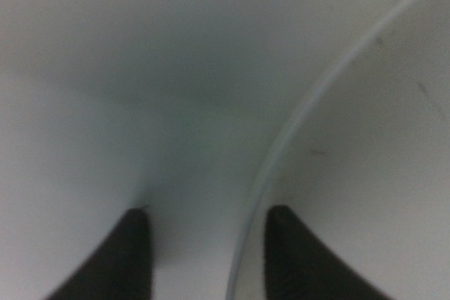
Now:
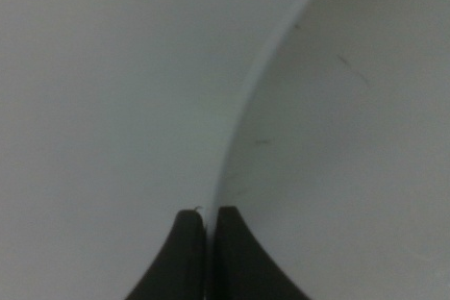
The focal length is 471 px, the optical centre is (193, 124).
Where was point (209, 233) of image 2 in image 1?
on the gripper
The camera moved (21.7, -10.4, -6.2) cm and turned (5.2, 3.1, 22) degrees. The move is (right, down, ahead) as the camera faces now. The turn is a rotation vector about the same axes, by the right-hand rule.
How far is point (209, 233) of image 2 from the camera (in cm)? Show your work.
Same point in image 1: it moves with the camera, so can't triangulate
Depth ~ 11.6 cm
